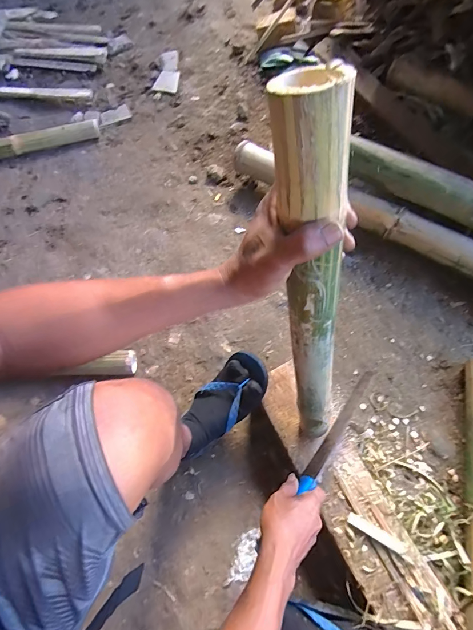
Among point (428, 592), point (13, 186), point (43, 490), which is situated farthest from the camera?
point (13, 186)

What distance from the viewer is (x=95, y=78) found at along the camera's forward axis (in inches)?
49.00

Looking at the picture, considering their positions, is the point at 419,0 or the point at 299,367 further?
the point at 419,0

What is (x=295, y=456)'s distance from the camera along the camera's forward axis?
22.32 inches

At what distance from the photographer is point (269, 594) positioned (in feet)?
1.138

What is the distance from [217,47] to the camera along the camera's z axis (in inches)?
50.43

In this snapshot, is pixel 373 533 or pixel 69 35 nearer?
pixel 373 533

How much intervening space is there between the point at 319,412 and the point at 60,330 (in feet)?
1.214

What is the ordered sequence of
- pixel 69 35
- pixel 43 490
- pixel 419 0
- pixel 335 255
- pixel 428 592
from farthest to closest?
pixel 69 35
pixel 419 0
pixel 428 592
pixel 335 255
pixel 43 490

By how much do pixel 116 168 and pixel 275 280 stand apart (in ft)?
3.076

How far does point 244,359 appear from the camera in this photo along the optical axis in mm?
609

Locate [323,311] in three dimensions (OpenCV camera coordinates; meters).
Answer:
(0.087, -0.004, 0.328)

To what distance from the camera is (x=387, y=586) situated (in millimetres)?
487

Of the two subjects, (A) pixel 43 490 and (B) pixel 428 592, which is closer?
(A) pixel 43 490

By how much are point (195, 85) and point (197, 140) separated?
0.978 ft

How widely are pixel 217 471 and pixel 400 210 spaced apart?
0.700m

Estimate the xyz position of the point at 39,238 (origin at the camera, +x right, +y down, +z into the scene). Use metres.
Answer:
(-0.524, -0.204, 0.872)

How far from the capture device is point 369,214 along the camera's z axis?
2.547ft

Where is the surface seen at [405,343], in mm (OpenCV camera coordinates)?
(385, 66, 749)

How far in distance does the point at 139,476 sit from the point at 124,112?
1219 mm

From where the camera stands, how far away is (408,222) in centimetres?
74.6

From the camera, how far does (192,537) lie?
1.999 ft

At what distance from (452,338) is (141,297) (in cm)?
73.3
